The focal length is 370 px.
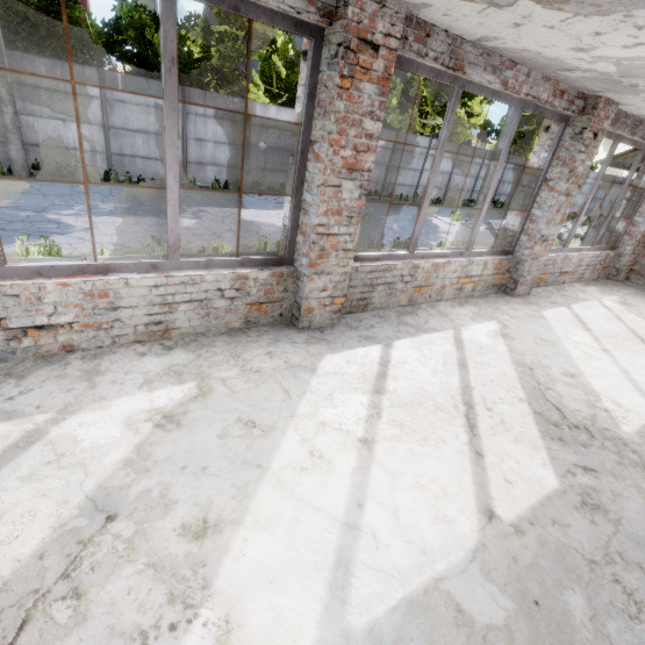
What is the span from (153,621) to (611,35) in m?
5.12

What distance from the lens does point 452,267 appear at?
5748 mm

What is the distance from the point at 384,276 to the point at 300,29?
2805mm

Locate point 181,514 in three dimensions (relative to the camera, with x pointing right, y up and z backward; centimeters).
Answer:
(-84, -115, -222)

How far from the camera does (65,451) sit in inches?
97.4

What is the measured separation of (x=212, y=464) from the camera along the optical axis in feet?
8.44

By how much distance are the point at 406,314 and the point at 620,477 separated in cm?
295

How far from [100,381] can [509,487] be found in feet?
11.1

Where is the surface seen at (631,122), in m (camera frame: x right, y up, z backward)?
(5.37, 3.47, -6.46)

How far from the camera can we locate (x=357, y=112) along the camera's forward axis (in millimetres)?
3483

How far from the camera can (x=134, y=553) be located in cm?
199

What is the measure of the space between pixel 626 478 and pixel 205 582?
3414 mm

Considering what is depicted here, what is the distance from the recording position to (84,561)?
1.92m

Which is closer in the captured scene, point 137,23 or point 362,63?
point 362,63

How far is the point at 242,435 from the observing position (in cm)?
284

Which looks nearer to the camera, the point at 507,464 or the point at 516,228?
the point at 507,464

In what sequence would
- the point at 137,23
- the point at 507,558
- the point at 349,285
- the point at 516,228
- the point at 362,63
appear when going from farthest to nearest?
the point at 137,23
the point at 516,228
the point at 349,285
the point at 362,63
the point at 507,558

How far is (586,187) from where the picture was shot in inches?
1241

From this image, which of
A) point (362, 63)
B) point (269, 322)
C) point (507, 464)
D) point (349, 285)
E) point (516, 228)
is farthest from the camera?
point (516, 228)

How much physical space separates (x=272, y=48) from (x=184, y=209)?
1084 centimetres

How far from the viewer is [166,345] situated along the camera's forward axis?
371 cm

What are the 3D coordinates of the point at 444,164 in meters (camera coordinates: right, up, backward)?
(8.04, 10.38, -24.51)

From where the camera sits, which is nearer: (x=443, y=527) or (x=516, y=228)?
(x=443, y=527)
